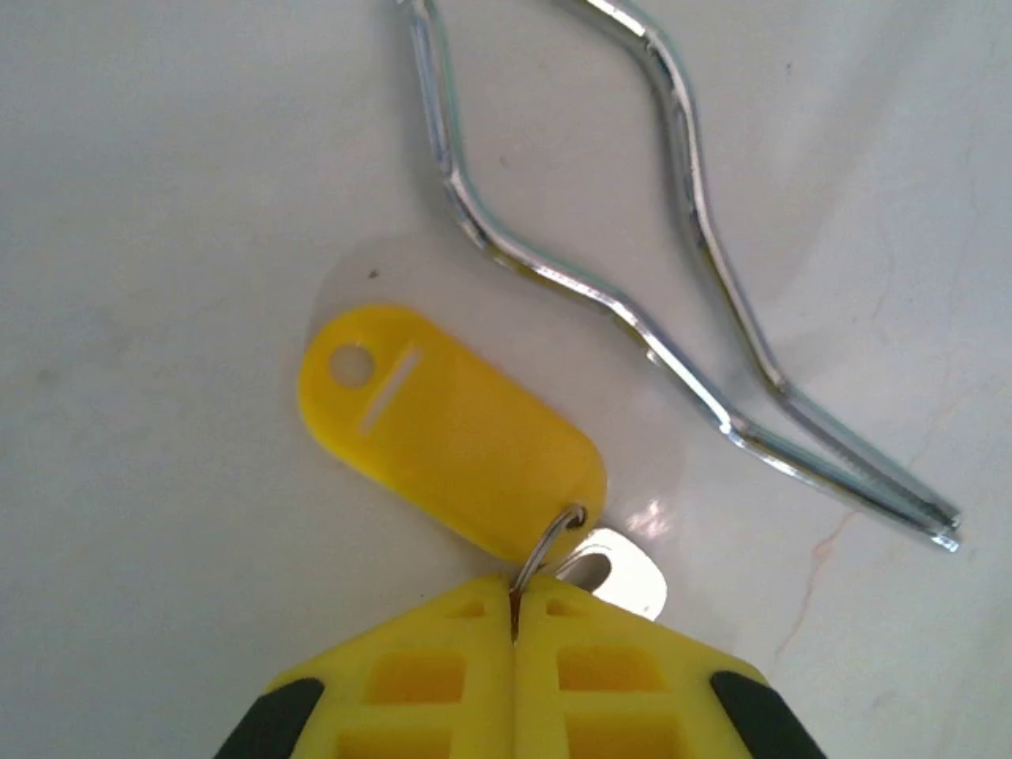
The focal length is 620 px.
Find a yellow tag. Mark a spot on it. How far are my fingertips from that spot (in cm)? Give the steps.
Where the fingertips would meet: pixel (517, 610), depth ≈ 9.4 cm
Yellow tag: pixel (399, 399), depth ≈ 8.3 cm
Forward = object depth - fingertip depth = 8.3 - 9.4 = -1.1 cm
Right of the fingertips ≈ -1.6 cm
Down from the fingertips ≈ -3.2 cm
Straight-line distance = √(forward² + right² + down²) = √((-1.1)² + (-1.6)² + (-3.2)²) = 3.7 cm
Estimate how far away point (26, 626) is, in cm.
7.5
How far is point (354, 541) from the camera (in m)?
0.087
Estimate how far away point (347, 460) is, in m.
0.083
